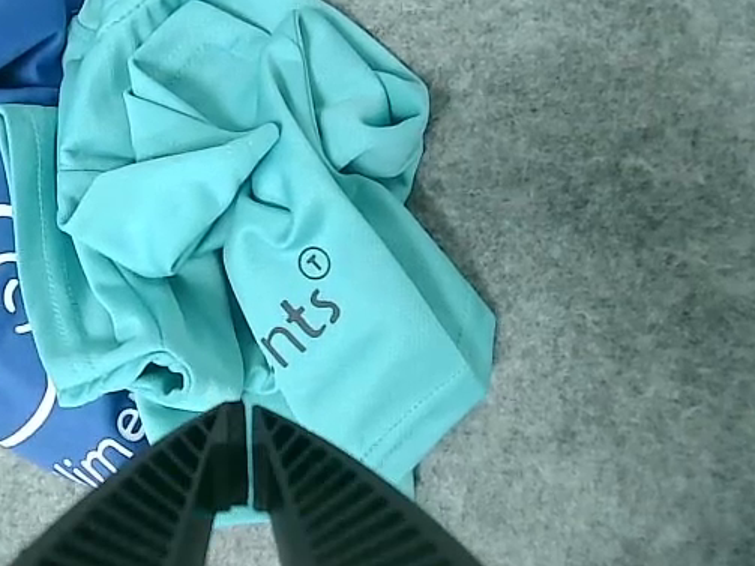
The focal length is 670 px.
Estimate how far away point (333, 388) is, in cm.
23.7
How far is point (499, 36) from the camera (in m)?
0.252
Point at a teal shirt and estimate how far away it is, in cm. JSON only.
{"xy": [222, 246], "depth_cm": 23.9}
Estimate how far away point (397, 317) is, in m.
0.227
